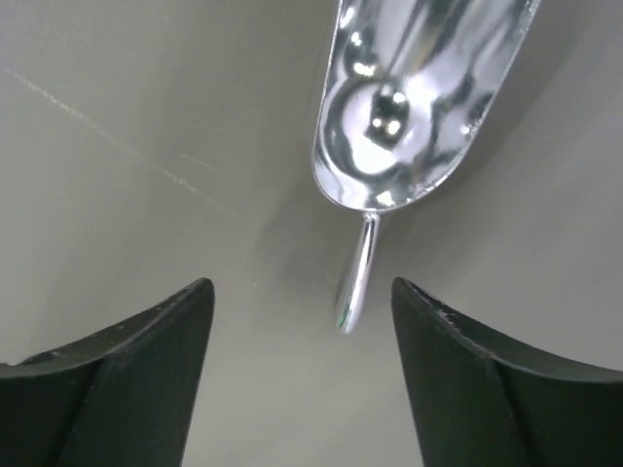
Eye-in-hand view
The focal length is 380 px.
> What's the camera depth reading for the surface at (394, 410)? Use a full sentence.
The surface at (394, 410) sits 205 millimeters from the camera.
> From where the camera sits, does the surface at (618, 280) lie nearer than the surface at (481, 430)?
no
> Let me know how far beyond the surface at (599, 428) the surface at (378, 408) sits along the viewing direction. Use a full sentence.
The depth gap between the surface at (599, 428) and the farther surface at (378, 408) is 159 millimeters.
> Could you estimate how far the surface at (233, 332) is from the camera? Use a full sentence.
The camera sees the surface at (233, 332) at a depth of 196 millimeters.
